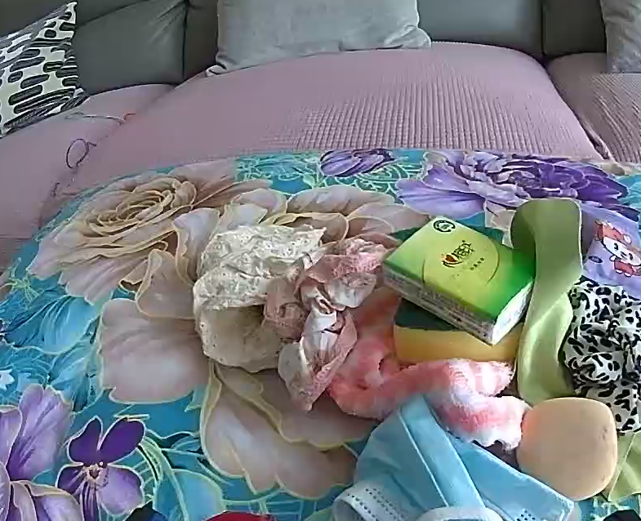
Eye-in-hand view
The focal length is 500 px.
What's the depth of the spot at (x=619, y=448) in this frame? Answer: About 20.3 cm from the camera.
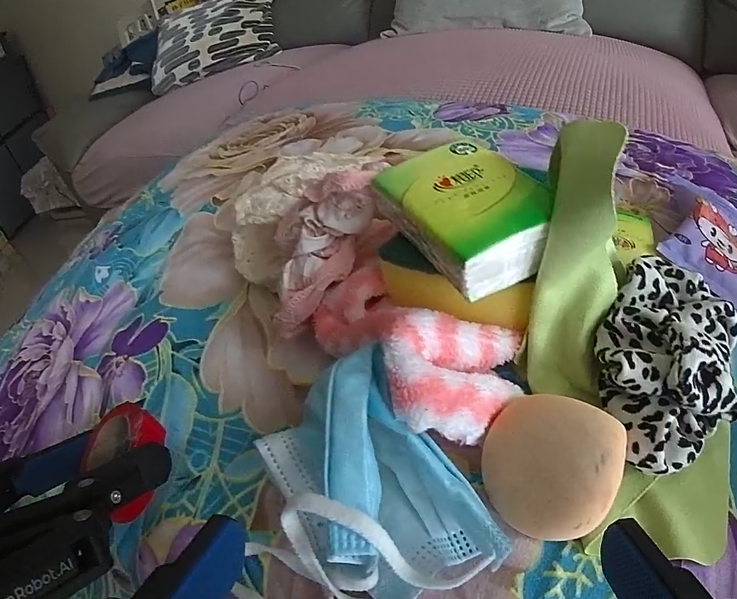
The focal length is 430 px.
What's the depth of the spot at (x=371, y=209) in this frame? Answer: About 18.2 cm from the camera.
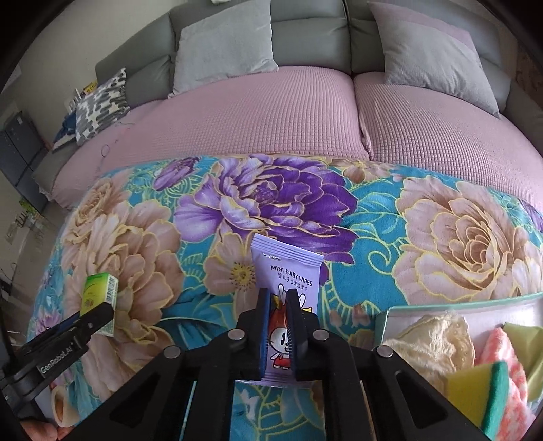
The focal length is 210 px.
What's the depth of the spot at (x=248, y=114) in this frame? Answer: About 33.5 cm from the camera.
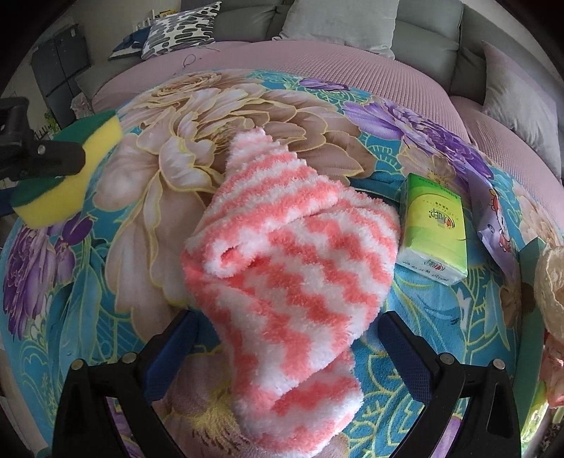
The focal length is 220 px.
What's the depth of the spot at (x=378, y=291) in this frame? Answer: About 8.5 cm from the camera.
